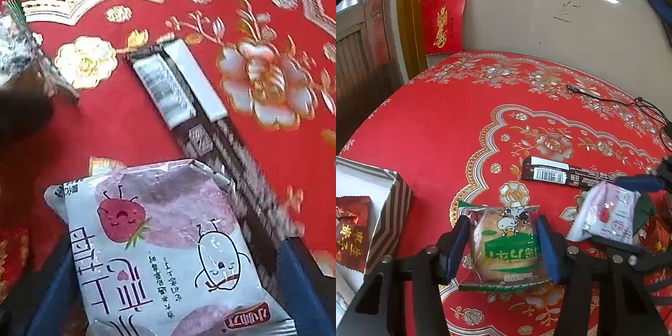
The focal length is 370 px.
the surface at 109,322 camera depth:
9.8 cm.
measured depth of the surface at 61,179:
13.6 cm.
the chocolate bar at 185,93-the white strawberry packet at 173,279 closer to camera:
The white strawberry packet.
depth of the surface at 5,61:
12.3 cm.
